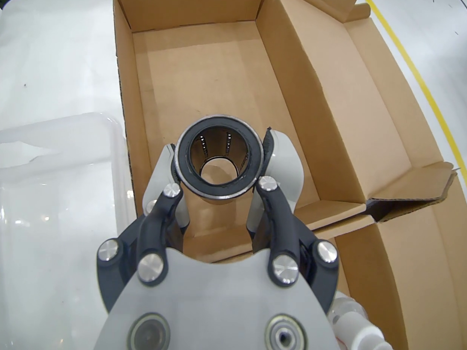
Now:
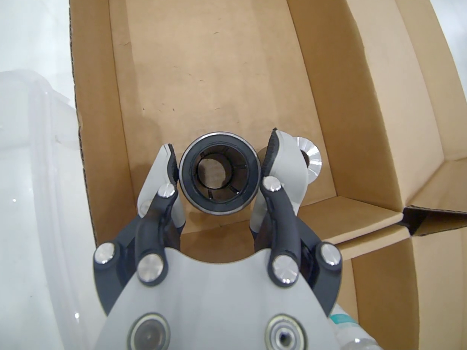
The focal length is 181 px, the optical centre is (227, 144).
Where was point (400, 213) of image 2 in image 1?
[363, 204]
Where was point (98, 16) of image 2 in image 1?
[131, 71]
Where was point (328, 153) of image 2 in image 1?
[309, 166]
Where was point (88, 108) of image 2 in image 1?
[131, 137]
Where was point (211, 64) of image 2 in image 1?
[214, 103]
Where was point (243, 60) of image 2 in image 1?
[237, 99]
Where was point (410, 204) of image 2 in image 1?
[371, 197]
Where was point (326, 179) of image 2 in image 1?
[310, 187]
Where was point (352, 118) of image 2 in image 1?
[321, 137]
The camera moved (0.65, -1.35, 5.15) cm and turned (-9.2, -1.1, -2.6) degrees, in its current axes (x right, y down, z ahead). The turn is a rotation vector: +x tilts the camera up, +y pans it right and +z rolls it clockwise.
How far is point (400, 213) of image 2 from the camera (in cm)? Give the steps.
Match in image 1: (363, 204)
Lens distortion: too large to triangulate
Depth by eye ≈ 12.3 cm
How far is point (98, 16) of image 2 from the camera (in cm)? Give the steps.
Match in image 1: (131, 71)
Lens distortion: too large to triangulate
Depth by eye ≈ 15.7 cm
